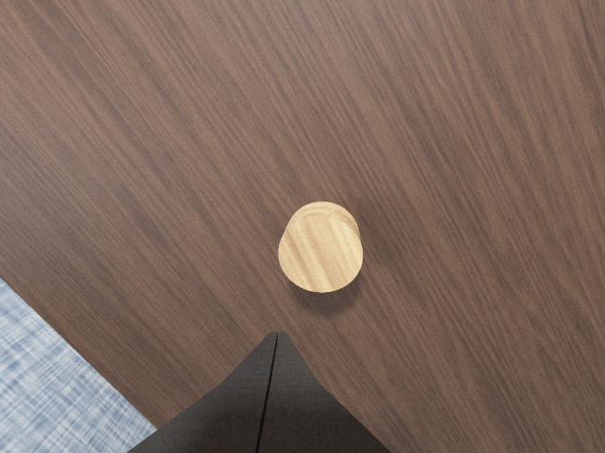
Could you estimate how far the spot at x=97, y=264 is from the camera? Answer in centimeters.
19.0 centimetres.
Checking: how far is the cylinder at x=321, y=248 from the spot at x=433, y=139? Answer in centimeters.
7.5 centimetres.
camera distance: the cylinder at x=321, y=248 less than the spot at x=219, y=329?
Yes.
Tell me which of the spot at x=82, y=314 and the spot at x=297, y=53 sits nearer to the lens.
The spot at x=297, y=53.
